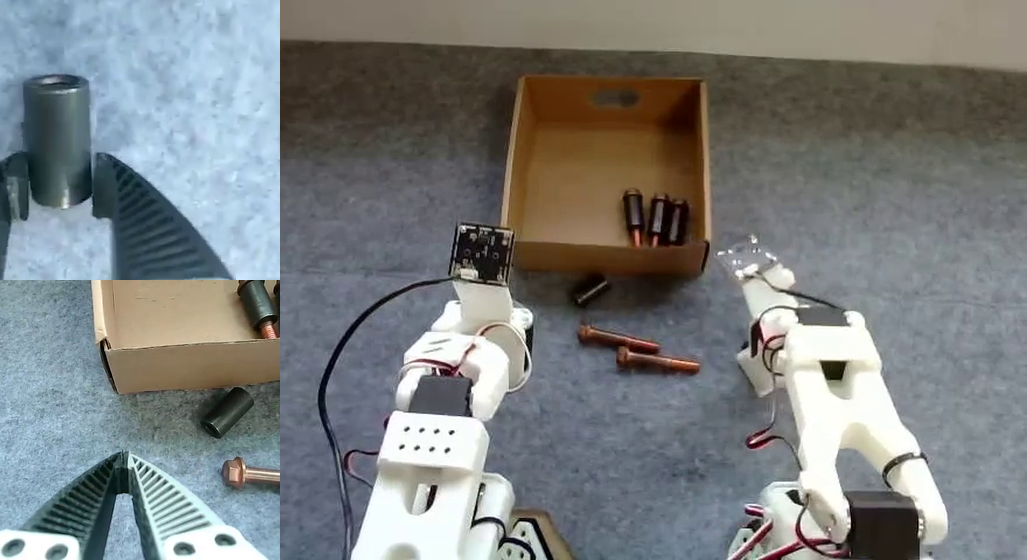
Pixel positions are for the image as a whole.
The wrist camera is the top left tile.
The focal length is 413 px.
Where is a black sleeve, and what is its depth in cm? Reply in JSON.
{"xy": [56, 139], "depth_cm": 10.8}
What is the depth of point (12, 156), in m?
0.114
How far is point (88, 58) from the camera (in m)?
0.124
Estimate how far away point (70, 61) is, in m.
0.124
